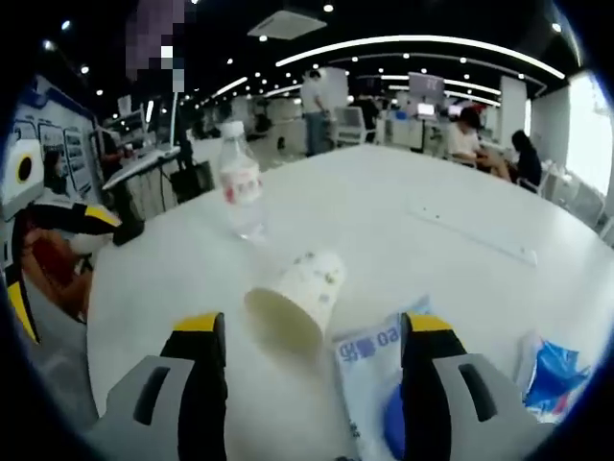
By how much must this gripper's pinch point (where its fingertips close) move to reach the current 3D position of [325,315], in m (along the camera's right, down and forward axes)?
(-0.001, 0.008, 0.007)

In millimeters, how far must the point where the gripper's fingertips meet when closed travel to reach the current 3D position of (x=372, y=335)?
53

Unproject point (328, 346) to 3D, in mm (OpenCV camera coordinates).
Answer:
(15, 105, 156)

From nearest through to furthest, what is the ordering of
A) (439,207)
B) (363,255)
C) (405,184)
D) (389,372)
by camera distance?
(389,372) → (363,255) → (439,207) → (405,184)

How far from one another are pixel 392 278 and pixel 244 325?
0.17 metres

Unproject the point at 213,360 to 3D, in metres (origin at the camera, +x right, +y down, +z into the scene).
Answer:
(-0.043, 0.060, 0.068)

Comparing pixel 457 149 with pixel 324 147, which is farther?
pixel 324 147

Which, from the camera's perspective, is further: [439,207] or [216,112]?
[216,112]

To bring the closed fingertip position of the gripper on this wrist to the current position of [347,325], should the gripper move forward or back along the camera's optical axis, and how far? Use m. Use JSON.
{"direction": "forward", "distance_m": 0.046}

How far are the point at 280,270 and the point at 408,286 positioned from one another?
0.15 m

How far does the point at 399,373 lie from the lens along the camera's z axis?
11.8 centimetres

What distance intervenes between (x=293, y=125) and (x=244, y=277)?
4863 mm

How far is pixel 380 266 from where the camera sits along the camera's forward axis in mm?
239

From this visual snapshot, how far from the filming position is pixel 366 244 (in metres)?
0.28

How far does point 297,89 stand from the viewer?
4273mm

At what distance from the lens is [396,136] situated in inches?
142.20

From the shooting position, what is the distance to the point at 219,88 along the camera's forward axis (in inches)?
154.12

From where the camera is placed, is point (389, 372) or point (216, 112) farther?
point (216, 112)

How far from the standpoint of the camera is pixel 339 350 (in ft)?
0.46

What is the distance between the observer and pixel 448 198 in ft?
1.30

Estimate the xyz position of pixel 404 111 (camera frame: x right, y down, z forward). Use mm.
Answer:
(2013, -2482, 3558)

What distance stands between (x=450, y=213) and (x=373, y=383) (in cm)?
35.2

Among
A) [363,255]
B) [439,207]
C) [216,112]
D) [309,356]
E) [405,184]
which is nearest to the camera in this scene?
[309,356]

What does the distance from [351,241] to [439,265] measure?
130 millimetres

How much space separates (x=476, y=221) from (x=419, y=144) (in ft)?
11.44

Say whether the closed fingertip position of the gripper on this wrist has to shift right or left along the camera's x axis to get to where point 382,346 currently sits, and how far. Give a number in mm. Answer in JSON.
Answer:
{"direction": "right", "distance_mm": 46}

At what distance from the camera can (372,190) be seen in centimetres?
44.3
